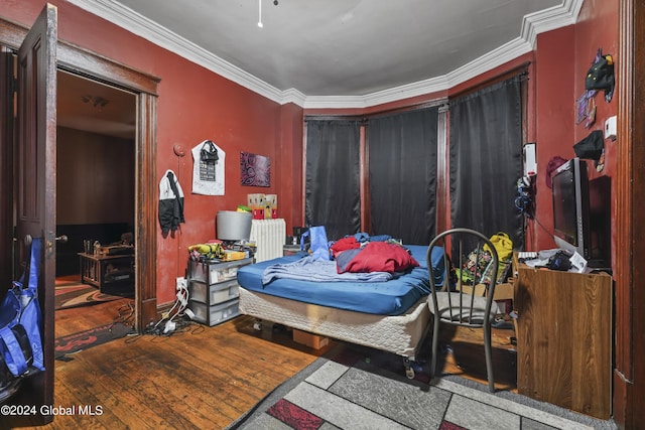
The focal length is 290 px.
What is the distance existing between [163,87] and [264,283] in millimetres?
2219

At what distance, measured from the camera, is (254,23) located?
2.75 metres

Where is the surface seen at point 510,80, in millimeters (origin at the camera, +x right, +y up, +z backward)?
(2094, 1505, -3203)

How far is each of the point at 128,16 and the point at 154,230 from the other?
1914mm

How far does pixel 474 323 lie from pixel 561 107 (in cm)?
226

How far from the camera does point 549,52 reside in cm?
268

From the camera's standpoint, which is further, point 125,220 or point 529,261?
point 125,220

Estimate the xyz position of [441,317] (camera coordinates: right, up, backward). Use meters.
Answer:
(0.77, -0.67, -1.86)

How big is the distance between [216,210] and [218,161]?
58cm

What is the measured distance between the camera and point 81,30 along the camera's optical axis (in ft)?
7.55

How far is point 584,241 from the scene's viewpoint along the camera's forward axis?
1675mm

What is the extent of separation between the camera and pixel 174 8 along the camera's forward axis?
251cm

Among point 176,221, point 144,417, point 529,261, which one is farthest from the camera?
point 176,221

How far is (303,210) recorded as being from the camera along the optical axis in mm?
4570

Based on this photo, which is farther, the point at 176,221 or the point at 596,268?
the point at 176,221

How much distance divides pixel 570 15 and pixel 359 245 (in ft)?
9.28

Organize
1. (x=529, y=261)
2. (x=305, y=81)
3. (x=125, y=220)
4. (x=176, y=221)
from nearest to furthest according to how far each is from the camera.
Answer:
(x=529, y=261) < (x=176, y=221) < (x=305, y=81) < (x=125, y=220)

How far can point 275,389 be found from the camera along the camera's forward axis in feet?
5.94

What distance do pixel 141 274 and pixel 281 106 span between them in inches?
120

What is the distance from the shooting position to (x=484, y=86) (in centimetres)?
348

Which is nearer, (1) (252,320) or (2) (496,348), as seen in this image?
(2) (496,348)

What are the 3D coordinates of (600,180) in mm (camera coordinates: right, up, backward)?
(1833, 226, -1897)

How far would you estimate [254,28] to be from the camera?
9.27 ft
